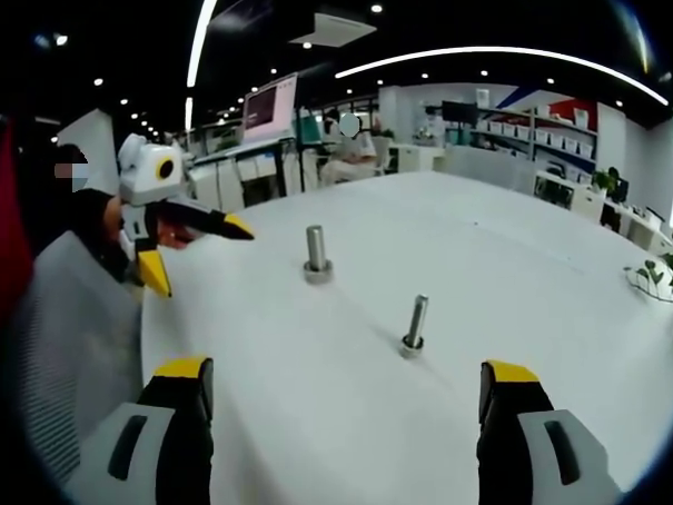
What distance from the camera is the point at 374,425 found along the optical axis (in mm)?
128

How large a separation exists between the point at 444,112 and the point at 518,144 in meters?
1.953

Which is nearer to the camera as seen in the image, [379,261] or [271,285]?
[271,285]

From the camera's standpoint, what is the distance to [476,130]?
156.59 inches

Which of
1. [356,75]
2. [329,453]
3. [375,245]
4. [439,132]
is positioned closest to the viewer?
[329,453]

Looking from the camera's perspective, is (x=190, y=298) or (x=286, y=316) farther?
(x=190, y=298)

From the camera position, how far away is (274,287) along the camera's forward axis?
0.921ft

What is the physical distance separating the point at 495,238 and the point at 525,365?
0.293 m

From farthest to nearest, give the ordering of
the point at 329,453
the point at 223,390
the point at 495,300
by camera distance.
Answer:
the point at 495,300
the point at 223,390
the point at 329,453

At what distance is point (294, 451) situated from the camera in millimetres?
112

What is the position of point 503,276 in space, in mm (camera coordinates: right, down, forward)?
(232, 31, 268)

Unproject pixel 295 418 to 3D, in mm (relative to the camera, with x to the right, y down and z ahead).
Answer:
(-30, 117, 136)

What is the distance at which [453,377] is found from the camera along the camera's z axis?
154mm

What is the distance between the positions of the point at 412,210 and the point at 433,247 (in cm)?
18.4

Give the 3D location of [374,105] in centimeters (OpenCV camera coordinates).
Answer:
(89.3, -354.4, 482.7)

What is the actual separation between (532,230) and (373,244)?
0.398 metres

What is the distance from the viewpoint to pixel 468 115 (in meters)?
3.088

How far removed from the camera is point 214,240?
1.409 feet

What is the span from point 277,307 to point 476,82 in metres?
5.883

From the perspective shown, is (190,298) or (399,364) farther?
(190,298)

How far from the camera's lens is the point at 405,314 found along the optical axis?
0.745 feet

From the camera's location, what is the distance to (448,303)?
235 mm

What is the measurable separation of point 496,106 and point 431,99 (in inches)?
60.96
